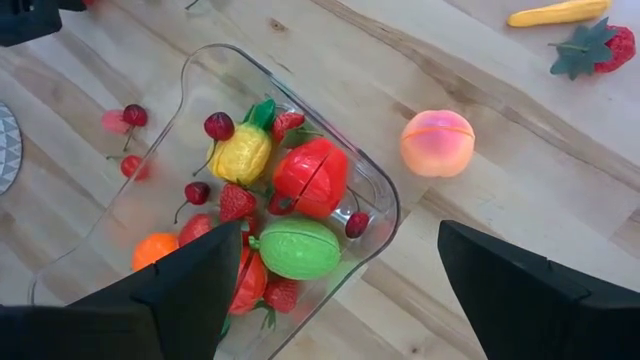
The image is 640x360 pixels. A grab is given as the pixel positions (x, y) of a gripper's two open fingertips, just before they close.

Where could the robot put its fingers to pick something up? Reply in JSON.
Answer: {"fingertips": [[126, 100], [134, 139]]}

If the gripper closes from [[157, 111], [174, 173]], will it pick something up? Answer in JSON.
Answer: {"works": false, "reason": "misses"}

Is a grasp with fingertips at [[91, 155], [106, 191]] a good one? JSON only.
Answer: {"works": false, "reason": "misses"}

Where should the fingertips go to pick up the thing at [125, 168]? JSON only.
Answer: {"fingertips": [[128, 149], [143, 187]]}

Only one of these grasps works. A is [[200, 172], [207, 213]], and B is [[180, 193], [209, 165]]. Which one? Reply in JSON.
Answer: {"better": "A", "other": "slips"}

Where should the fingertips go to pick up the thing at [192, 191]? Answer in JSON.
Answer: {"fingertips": [[202, 171], [205, 214]]}

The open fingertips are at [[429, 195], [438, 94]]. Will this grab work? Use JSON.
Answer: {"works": true}

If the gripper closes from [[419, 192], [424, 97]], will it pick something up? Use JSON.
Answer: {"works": true}

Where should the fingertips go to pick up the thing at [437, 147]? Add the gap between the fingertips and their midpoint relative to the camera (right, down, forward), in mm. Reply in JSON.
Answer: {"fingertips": [[403, 111], [466, 182]], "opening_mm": 75, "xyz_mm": [93, -27, 262]}

